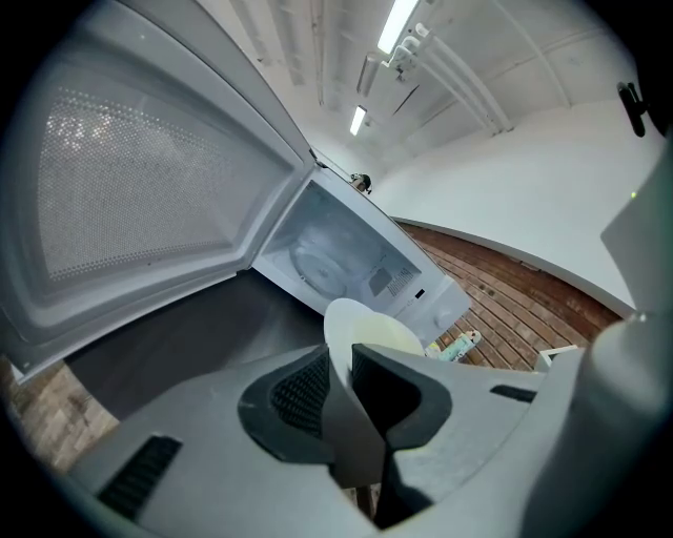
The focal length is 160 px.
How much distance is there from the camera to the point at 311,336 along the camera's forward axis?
11.12 inches

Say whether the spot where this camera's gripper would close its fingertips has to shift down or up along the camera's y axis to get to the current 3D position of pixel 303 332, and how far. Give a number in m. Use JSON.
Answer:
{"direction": "down", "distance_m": 0.068}

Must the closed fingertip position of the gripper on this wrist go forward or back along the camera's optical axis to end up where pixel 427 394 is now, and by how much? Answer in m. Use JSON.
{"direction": "back", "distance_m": 0.064}

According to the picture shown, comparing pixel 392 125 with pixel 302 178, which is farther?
pixel 392 125

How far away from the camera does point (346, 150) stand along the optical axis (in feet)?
12.598

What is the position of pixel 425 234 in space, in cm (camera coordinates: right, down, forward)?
(87.1, -32.0, 145.2)

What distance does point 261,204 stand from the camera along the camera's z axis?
0.208 m

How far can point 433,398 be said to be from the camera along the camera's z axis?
0.142 ft

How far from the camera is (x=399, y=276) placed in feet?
1.221

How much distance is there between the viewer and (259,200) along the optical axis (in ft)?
0.644

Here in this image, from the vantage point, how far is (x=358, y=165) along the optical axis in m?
4.005

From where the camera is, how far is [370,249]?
1.833 ft

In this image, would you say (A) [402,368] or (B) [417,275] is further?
(B) [417,275]

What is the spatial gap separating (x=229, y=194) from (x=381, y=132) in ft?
13.655

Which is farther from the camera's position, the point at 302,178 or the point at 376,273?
the point at 376,273

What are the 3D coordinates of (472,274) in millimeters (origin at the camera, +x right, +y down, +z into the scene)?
(836, 49, 813)

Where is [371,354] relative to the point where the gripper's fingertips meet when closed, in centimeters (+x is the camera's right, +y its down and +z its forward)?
(1.3, 0.2, -1.9)

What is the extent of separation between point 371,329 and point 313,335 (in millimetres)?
177

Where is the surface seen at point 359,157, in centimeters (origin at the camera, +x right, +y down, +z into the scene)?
(59.4, -308.7, 391.8)

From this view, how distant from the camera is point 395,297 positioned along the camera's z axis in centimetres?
33.3

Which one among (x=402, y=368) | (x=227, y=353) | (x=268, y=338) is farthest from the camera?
(x=268, y=338)

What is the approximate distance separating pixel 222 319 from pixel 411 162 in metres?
3.920

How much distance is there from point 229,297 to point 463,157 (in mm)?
2349

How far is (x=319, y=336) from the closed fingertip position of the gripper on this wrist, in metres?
0.208

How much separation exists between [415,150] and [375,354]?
392.9 centimetres

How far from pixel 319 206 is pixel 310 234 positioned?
103 mm

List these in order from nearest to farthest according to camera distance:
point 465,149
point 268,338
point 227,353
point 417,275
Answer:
point 227,353
point 268,338
point 417,275
point 465,149
